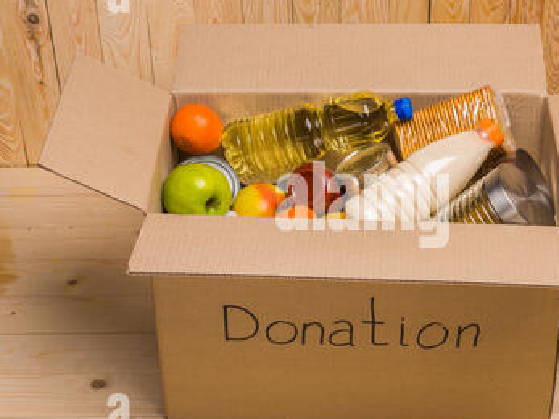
(1) I need to know which of the bottle of sunflower oil at <308, 134> and the cardboard box at <360, 282> is farther from the camera.
Solution: the bottle of sunflower oil
(2) Guess how far the green apple at <197, 190> is from the lens. (in m) Round it.
Solution: 1.5 m
(3) How far is the orange fruit at <197, 129> from where the picture was taken? (in m) Round it.
Solution: 1.5 m
(4) Find the depth of the canned food lid at <521, 192>. (in m) Round it.
Solution: 1.4 m
(5) From this vantage point, how far off is the point at <374, 348>? (in m) Round it.
Solution: 1.4 m
(6) So how far away from us is the point at <500, 211> in this picture? (in m) Round it.
Solution: 1.4 m
(7) In three-dimensional space, how far apart are the orange fruit at <197, 129> and the canned food lid at <521, 192>? (in m) Round it.
Solution: 0.4 m
(8) Give the 3D distance separating the cardboard box at <360, 282> and the bottle of sunflower oil at <308, 134>. (in m) Round it.
Solution: 0.3 m
